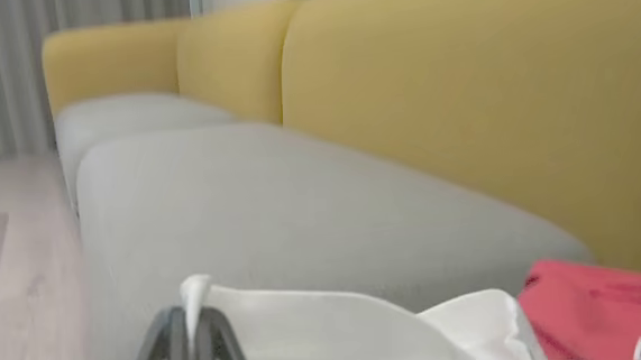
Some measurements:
- camera depth of the spot at pixel column 202, row 197: 792 millimeters
- Euclidean the spot at pixel column 597, row 331–the spot at pixel column 469, row 142: 633 millimeters
- the spot at pixel column 597, row 331 vs the spot at pixel column 516, row 130 farther: the spot at pixel column 516, row 130
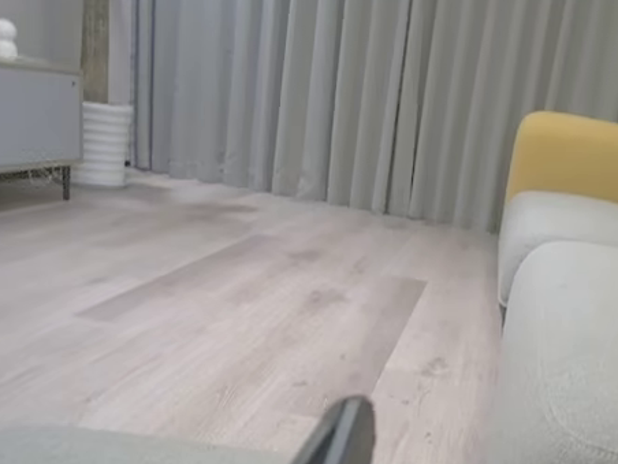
- camera depth of the spot at pixel column 495, row 323: 1956 millimeters
- Euclidean the spot at pixel column 36, row 315–the spot at pixel column 279, row 23: 2444 millimeters
- the spot at pixel column 279, row 23 vs the spot at pixel column 36, row 315 farther: the spot at pixel column 279, row 23
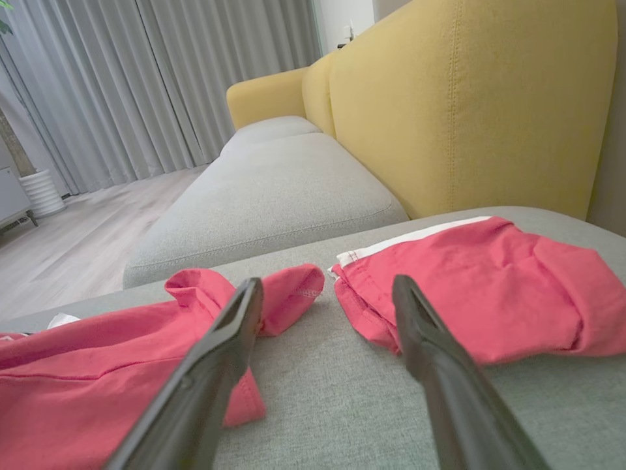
- camera depth of the spot at pixel column 67, row 196: 3498 millimeters
- Euclidean the spot at pixel column 345, row 35–the spot at pixel column 67, row 196: 3248 millimeters
- the spot at pixel column 223, row 365 vs the spot at pixel column 345, row 35 farther: the spot at pixel column 345, row 35
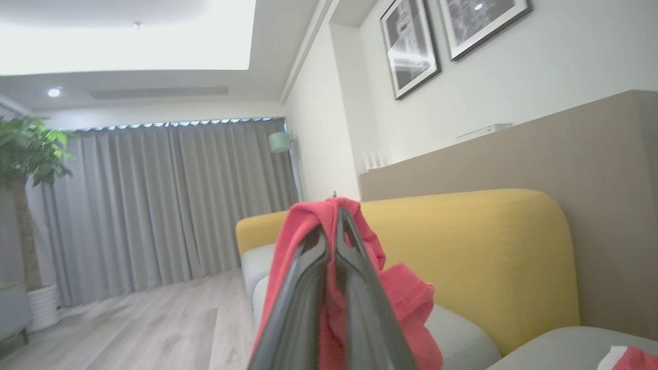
- camera depth of the spot at pixel column 439, row 276: 869 millimeters
- Euclidean the spot at pixel column 81, row 314–the spot at pixel column 56, row 95: 2335 millimeters
